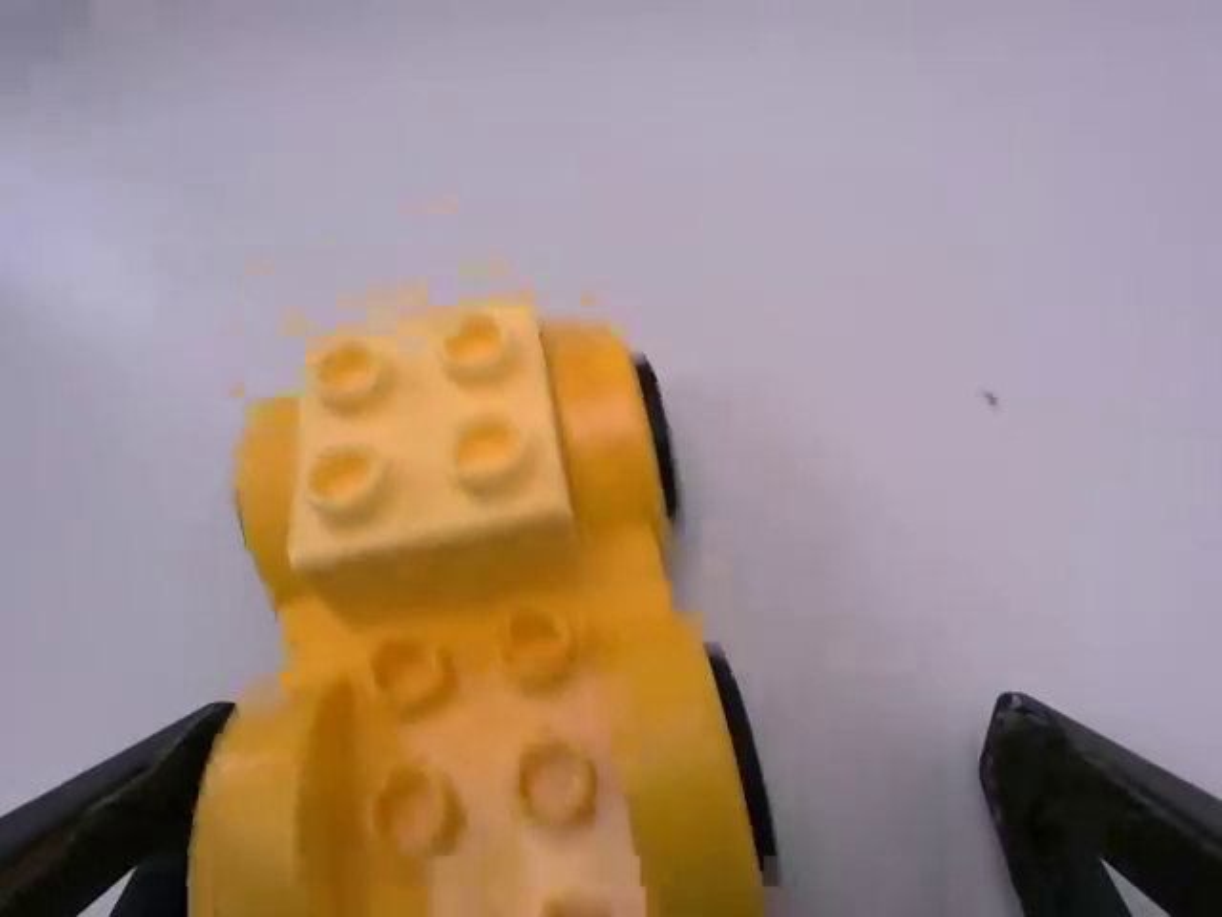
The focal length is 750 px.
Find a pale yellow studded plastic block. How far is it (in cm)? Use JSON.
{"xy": [430, 449], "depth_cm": 8.7}
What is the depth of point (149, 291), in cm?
17.2
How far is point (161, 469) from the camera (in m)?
0.142
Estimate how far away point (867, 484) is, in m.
0.123
